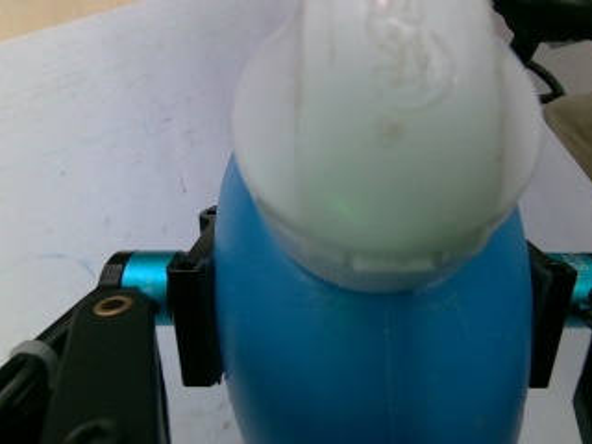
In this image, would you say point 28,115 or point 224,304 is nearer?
point 224,304

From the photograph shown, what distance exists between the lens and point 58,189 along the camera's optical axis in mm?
264

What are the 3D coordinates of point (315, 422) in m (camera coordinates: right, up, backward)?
(0.003, -0.032, -0.063)

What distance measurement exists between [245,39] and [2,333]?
0.25 metres

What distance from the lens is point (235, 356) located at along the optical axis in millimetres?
73

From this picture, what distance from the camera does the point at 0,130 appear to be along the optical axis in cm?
28.6

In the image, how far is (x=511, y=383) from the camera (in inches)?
2.59

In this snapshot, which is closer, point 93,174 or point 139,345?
point 139,345

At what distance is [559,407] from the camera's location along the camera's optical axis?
19.1 centimetres

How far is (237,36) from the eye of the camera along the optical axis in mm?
307

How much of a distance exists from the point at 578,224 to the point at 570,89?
98.3 centimetres

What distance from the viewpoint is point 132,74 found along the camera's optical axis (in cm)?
29.8

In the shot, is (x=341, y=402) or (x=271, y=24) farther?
(x=271, y=24)

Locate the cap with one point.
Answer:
[387,130]

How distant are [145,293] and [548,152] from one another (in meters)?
0.26

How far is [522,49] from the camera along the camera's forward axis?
2.338 ft

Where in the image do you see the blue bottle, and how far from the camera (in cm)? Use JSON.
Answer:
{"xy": [369, 352], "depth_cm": 6.2}

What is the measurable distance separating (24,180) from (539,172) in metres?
0.33

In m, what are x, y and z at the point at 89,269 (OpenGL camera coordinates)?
(-0.120, -0.028, -0.240)
